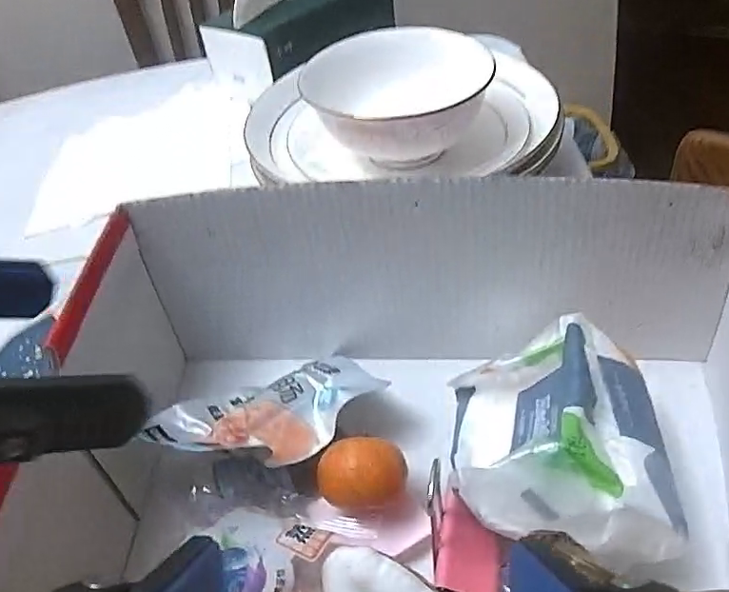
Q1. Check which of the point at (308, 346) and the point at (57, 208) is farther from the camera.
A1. point at (57, 208)

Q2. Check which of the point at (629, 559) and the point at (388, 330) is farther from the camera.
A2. point at (388, 330)

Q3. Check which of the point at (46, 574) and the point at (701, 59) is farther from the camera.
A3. point at (701, 59)

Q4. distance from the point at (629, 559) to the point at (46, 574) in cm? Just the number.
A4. 20.8

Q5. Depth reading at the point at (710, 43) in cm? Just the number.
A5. 214.5

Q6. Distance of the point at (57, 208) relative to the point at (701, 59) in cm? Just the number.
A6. 217.7

